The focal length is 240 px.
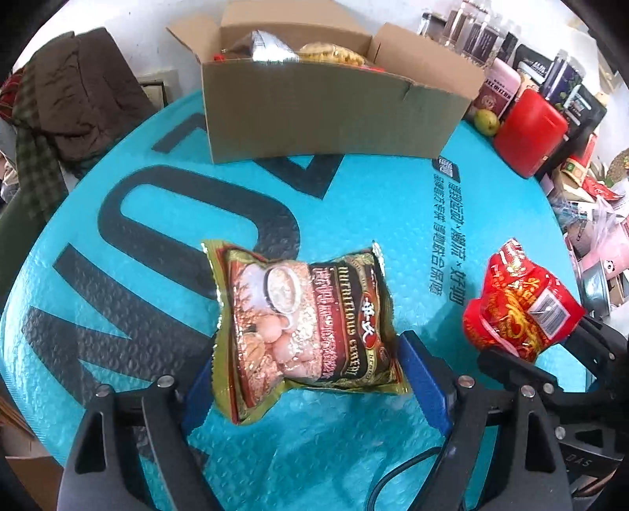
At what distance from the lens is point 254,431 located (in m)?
0.098

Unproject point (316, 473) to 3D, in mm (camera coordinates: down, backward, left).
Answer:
(107, -91, -1)

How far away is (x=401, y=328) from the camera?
0.441ft

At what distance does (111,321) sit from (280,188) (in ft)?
0.479

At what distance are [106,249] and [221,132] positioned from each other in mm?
117

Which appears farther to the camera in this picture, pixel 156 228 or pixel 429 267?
pixel 429 267

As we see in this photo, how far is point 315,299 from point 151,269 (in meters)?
0.104

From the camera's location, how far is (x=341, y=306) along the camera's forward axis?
101 mm

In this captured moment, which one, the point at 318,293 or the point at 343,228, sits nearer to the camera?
the point at 318,293

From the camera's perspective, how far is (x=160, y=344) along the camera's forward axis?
107mm

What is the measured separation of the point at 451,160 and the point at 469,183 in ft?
0.120

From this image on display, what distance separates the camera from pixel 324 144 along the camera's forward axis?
0.180 meters

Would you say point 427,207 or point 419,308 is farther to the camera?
point 427,207

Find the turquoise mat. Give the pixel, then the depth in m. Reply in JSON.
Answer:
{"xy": [393, 219], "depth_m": 0.171}

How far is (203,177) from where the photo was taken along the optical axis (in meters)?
0.162

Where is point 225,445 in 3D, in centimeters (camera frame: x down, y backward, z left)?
(9.0, -9.1, 4.5)

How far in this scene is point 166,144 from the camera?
0.574 feet

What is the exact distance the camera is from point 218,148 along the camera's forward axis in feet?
0.513
